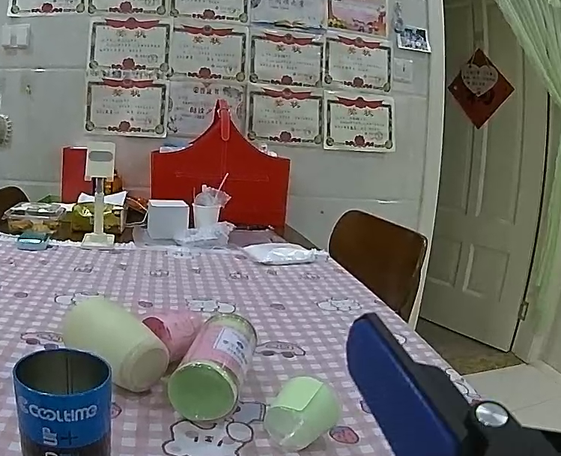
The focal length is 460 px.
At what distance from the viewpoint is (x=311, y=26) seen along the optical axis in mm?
1507

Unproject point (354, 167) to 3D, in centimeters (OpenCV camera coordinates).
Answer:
(27.0, -20.9, 164.3)

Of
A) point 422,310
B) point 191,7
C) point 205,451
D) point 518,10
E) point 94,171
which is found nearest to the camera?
point 205,451

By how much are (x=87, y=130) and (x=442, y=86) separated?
4.335 ft

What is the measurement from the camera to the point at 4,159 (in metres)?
1.344

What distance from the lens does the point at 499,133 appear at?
223.4 centimetres

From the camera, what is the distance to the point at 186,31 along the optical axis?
141.1 centimetres

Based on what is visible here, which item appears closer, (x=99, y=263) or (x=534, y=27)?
(x=99, y=263)

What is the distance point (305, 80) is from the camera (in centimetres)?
153.9

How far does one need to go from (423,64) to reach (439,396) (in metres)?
1.754

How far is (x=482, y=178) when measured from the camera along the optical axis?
92.71 inches

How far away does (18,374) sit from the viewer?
25.3cm

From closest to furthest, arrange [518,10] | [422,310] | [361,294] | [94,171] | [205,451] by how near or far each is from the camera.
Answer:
[205,451]
[361,294]
[94,171]
[518,10]
[422,310]

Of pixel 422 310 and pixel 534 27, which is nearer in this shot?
pixel 534 27

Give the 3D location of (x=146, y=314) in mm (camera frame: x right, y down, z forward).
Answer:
(-192, 129, 651)

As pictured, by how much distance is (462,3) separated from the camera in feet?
7.428

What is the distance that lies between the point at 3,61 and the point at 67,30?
24.8cm

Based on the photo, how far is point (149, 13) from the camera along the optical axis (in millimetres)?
1369

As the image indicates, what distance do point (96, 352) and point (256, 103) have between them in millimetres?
1216

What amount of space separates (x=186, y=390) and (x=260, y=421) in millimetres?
83

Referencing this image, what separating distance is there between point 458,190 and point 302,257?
1776 millimetres

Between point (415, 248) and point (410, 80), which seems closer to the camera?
point (415, 248)

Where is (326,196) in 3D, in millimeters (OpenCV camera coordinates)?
(166, -107, 1639)
